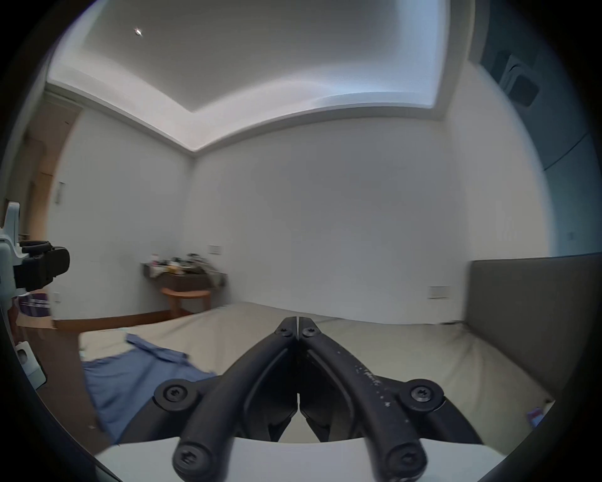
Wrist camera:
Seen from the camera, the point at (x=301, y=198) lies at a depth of 1.6 m.
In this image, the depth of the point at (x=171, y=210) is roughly 2.0 m.
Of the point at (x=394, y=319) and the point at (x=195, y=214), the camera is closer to the point at (x=394, y=319).
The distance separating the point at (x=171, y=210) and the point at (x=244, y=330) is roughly 2.0 m.
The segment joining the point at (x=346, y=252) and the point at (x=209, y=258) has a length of 1.6 m.
